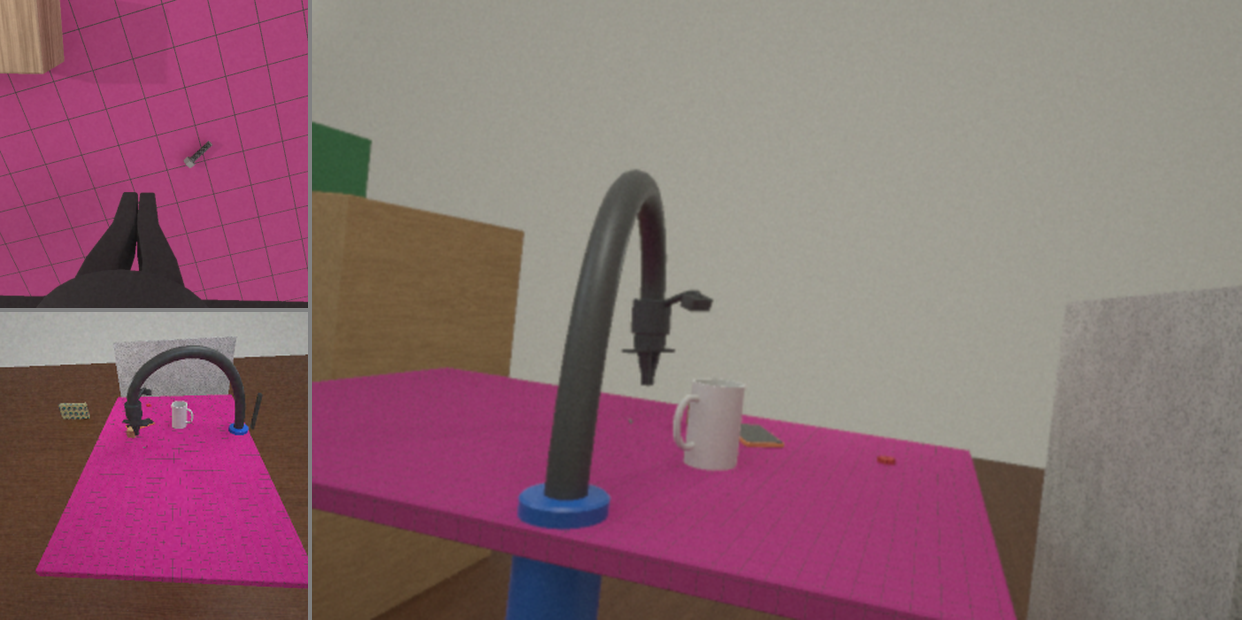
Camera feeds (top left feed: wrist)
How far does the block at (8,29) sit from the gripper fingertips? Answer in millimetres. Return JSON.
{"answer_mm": 104}
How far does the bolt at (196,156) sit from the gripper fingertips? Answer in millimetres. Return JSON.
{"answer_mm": 68}
